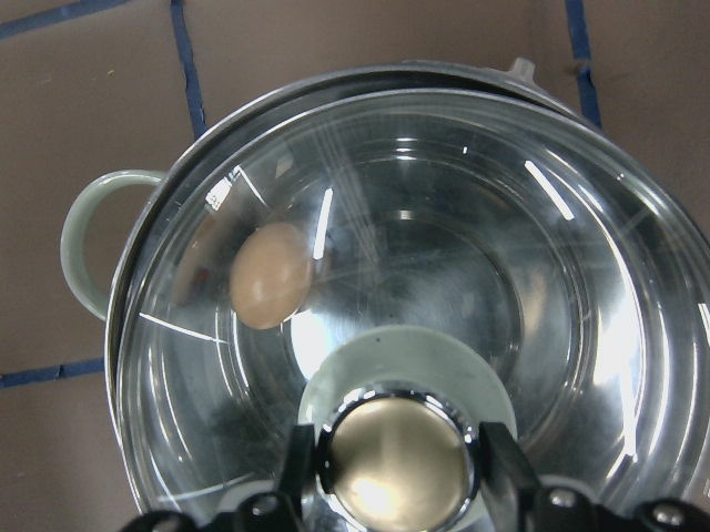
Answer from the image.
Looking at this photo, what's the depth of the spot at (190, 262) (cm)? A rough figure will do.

It's roughly 22 centimeters from the lens.

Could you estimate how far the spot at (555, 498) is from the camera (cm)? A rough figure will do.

Maybe 11 centimeters.

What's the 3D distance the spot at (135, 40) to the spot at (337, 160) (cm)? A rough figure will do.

About 20 centimeters.

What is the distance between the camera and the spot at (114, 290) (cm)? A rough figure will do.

I'd estimate 20 centimeters.

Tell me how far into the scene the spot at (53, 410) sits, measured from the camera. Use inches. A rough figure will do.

Roughly 14 inches from the viewpoint.

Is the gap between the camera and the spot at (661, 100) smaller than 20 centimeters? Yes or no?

no

